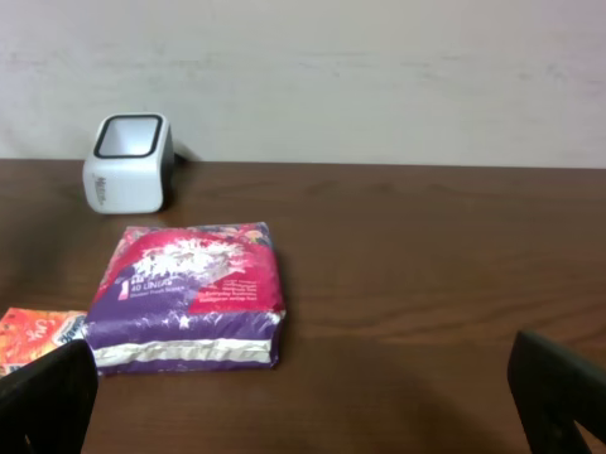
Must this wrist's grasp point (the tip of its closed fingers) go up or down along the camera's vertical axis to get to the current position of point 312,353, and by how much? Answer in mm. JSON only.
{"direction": "down", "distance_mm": 60}

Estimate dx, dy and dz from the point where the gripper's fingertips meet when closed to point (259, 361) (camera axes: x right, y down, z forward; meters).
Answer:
(-0.028, 0.058, 0.185)

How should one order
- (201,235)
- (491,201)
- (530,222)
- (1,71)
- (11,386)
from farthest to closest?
(1,71) → (491,201) → (530,222) → (201,235) → (11,386)

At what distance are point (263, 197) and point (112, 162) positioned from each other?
179 millimetres

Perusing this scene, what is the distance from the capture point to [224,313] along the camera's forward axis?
262 mm

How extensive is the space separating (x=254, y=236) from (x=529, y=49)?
446 millimetres

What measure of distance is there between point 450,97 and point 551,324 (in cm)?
34.0

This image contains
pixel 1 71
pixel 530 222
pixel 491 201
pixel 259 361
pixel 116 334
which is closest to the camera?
pixel 116 334

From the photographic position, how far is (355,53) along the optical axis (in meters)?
0.53

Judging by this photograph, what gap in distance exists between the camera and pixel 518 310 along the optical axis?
34.4 cm

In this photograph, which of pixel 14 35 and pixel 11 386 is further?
pixel 14 35

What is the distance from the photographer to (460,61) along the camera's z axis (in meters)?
0.53

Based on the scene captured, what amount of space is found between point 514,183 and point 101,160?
1.711 feet

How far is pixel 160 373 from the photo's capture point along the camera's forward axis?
0.29m

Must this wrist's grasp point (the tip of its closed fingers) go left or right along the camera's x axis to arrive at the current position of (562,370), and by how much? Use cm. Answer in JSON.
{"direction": "right", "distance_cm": 5.1}

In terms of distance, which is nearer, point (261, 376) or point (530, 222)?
point (261, 376)

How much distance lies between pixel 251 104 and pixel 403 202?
24.9 cm

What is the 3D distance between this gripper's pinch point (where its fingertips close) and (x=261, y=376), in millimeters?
206

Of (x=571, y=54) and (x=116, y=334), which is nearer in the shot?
(x=116, y=334)

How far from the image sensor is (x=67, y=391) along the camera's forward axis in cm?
8.0

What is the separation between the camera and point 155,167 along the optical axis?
1.490 ft

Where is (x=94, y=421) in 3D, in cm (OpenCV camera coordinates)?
(-13.3, 12.4, 25.6)

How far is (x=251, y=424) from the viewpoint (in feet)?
0.84

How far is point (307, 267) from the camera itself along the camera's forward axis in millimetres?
392

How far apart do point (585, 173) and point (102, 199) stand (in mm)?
644

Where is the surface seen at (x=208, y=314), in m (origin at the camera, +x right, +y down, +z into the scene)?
(-0.060, 0.056, 0.261)

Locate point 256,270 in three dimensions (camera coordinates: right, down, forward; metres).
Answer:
(-0.033, 0.031, 0.295)
